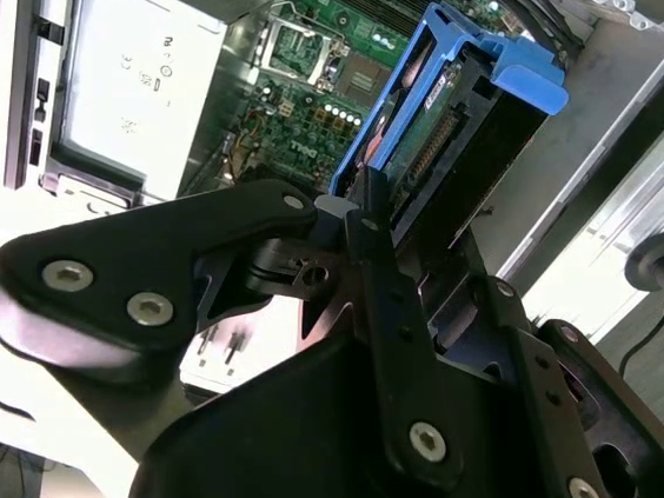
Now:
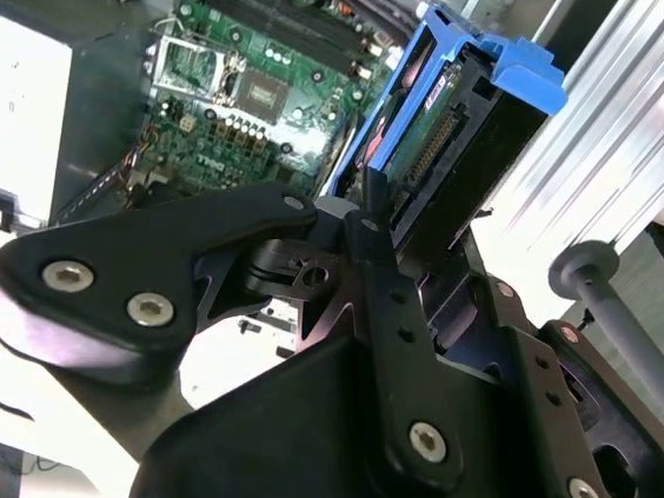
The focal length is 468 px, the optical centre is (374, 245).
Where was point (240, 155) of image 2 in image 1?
[334, 142]
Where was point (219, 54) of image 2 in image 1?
[326, 38]
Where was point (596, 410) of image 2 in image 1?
on the gripper
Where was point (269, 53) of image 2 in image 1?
[376, 38]
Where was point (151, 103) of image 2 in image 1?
[249, 88]
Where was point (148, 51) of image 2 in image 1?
[261, 34]
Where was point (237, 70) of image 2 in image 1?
[341, 54]
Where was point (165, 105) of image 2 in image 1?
[266, 90]
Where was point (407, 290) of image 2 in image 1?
on the gripper
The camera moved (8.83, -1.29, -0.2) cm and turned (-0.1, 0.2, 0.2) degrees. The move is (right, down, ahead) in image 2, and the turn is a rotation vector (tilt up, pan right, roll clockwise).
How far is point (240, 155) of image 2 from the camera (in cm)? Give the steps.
In image 1: (334, 142)
Lens distortion: small
Corrected for the turn = (334, 142) rotated by (0.1, -0.2, -0.2) degrees = (332, 141)
Shift in x = 332 - 240 = 92 px
Pixels from centre = 332 - 374 = -42 px
Depth = (focal length × move right - pixels from centre × move ahead) / shift = (468 × 8.83 - (-42) × (-0.2)) / 92 = (4132.44 - 8.4) / 92 = 4124.04 / 92 = 44.8 cm
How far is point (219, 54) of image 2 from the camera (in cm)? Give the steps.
In image 1: (326, 38)
Lens distortion: small
Corrected for the turn = (326, 38) rotated by (0.1, -0.2, -0.2) degrees = (324, 37)
Shift in x = 324 - 219 = 105 px
Pixels from centre = 324 - 374 = -50 px
Depth = (focal length × move right - pixels from centre × move ahead) / shift = (468 × 8.83 - (-50) × (-0.2)) / 105 = (4132.44 - 10) / 105 = 4122.44 / 105 = 39.3 cm
